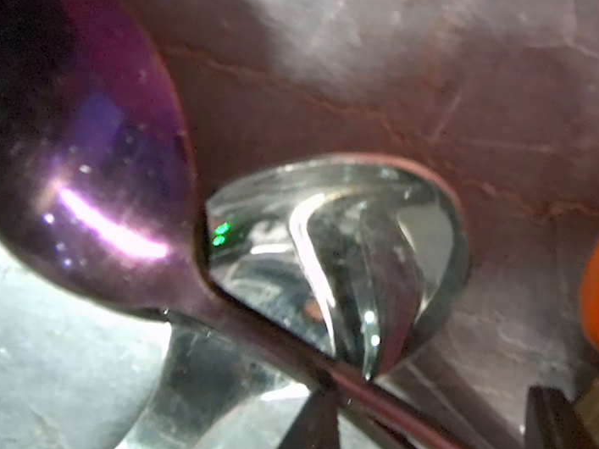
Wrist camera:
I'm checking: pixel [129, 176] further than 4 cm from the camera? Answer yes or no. yes
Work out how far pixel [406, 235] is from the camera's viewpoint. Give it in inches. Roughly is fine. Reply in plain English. Pixel [406, 235] is at a depth of 4 in.
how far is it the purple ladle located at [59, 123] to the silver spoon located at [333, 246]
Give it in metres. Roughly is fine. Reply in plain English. Straight-line distance, the purple ladle located at [59, 123] to the silver spoon located at [333, 246]: 0.04 m.
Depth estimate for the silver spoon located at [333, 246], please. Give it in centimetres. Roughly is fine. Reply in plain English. From the viewpoint of this photo, the silver spoon located at [333, 246] is 10 cm away.
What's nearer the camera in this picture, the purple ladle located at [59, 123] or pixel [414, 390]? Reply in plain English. Of pixel [414, 390] and the purple ladle located at [59, 123], the one nearer the lens is the purple ladle located at [59, 123].
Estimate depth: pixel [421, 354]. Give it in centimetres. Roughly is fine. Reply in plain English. The camera sees pixel [421, 354] at a depth of 11 cm.
